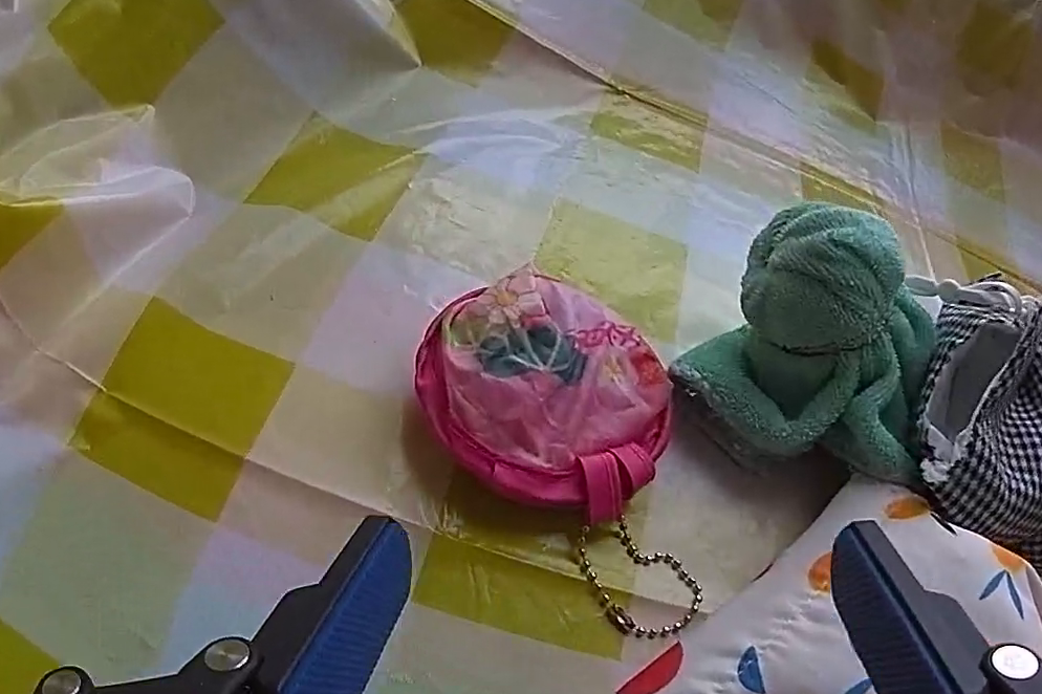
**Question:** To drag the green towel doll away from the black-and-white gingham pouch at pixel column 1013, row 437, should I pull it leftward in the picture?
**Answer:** yes

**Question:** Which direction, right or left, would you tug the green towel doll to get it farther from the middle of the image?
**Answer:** right

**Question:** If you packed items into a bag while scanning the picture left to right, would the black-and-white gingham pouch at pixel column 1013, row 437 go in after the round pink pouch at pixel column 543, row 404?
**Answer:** yes

